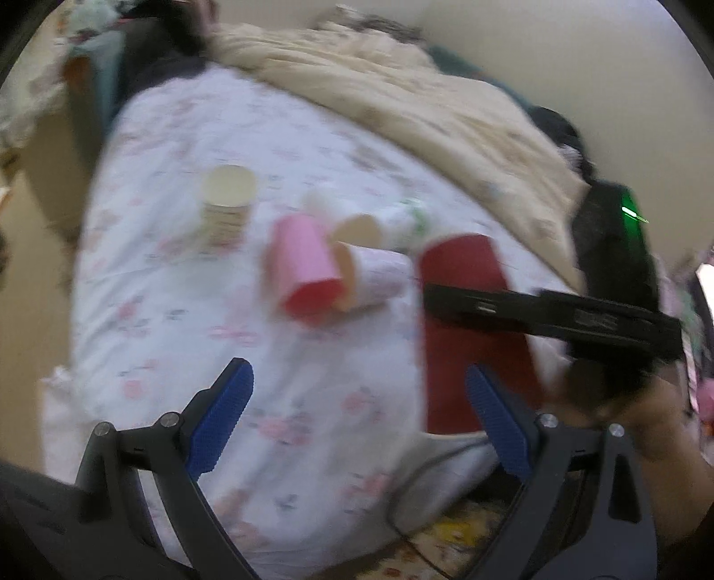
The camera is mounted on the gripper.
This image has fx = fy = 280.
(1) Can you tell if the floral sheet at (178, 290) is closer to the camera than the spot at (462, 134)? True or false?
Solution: true
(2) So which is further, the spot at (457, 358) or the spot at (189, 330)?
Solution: the spot at (189, 330)
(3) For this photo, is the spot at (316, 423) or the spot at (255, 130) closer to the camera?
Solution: the spot at (316, 423)
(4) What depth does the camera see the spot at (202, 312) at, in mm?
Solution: approximately 238 millimetres
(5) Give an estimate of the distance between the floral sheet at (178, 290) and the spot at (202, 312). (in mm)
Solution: approximately 38 millimetres
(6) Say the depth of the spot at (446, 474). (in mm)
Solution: approximately 218 millimetres
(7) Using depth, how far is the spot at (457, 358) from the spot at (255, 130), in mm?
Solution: approximately 490 millimetres
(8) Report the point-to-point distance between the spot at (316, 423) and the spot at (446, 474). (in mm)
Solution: approximately 142 millimetres
